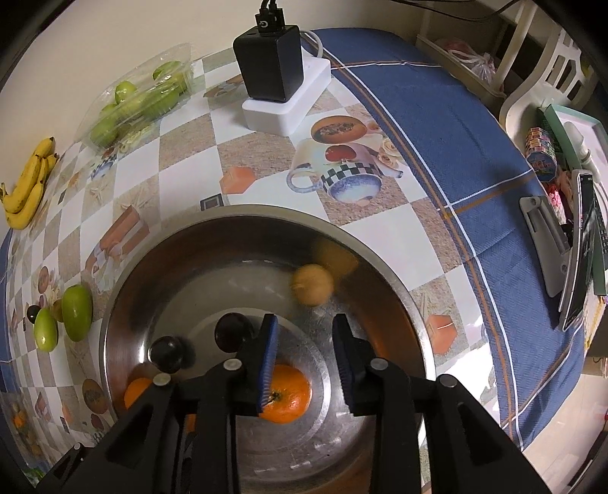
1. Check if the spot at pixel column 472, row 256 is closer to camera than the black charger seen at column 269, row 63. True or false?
False.
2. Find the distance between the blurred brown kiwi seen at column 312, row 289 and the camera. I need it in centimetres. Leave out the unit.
13.8
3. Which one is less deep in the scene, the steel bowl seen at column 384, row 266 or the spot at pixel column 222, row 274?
steel bowl seen at column 384, row 266
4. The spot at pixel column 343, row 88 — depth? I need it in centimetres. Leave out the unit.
20.3
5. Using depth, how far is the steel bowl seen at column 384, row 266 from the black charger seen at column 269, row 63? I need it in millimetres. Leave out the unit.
161
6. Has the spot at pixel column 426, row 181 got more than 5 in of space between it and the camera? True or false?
True.
